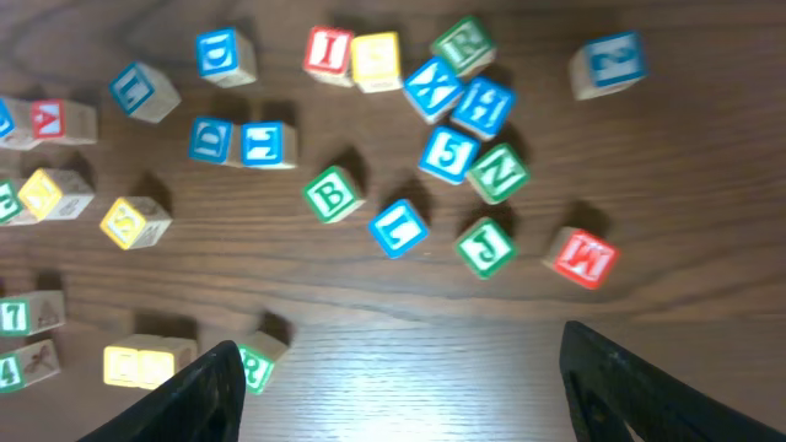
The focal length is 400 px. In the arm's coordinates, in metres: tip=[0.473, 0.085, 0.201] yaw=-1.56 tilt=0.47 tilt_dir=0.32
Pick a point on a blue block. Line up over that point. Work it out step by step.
Blue block: pixel (399, 231)
Going straight down, the gripper lands at: (431, 270)
Error right in the image ≈ -0.020 m
Error up in the image ≈ 0.029 m
Image right, in the arm's axes = (cos(yaw), sin(yaw)) = (cos(-1.56), sin(-1.56)) = (0.011, -1.000)
Image up, in the arm's axes = (-sin(yaw), cos(yaw)) = (1.000, 0.011)
Move = error right × image right + error up × image up = -0.020 × (0.011, -1.000) + 0.029 × (1.000, 0.011) = (0.029, 0.020) m
Target = tip + move = (0.473, 0.085) + (0.029, 0.020) = (0.502, 0.105) m
Length of the move = √(0.029² + 0.020²) = 0.035 m
Lined up before moving (within 0.02 m)? 0.035 ≥ 0.02, so no
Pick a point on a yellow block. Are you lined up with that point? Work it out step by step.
Yellow block: pixel (375, 48)
Going straight down, the gripper lands at: (431, 270)
Error right in the image ≈ -0.037 m
Error up in the image ≈ 0.152 m
Image right, in the arm's axes = (cos(yaw), sin(yaw)) = (cos(-1.56), sin(-1.56)) = (0.011, -1.000)
Image up, in the arm's axes = (-sin(yaw), cos(yaw)) = (1.000, 0.011)
Move = error right × image right + error up × image up = -0.037 × (0.011, -1.000) + 0.152 × (1.000, 0.011) = (0.152, 0.039) m
Target = tip + move = (0.473, 0.085) + (0.152, 0.039) = (0.625, 0.124) m
Length of the move = √(0.152² + 0.039²) = 0.157 m
Lined up (within 0.02 m)? 0.157 ≥ 0.02, so no
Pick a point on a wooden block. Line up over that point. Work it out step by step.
Wooden block: pixel (138, 220)
Going straight down, the gripper lands at: (431, 270)
Error right in the image ≈ -0.221 m
Error up in the image ≈ 0.034 m
Image right, in the arm's axes = (cos(yaw), sin(yaw)) = (cos(-1.56), sin(-1.56)) = (0.011, -1.000)
Image up, in the arm's axes = (-sin(yaw), cos(yaw)) = (1.000, 0.011)
Move = error right × image right + error up × image up = -0.221 × (0.011, -1.000) + 0.034 × (1.000, 0.011) = (0.032, 0.221) m
Target = tip + move = (0.473, 0.085) + (0.032, 0.221) = (0.505, 0.306) m
Length of the move = √(0.032² + 0.221²) = 0.223 m
Lined up before moving (within 0.02 m)? 0.223 ≥ 0.02, so no
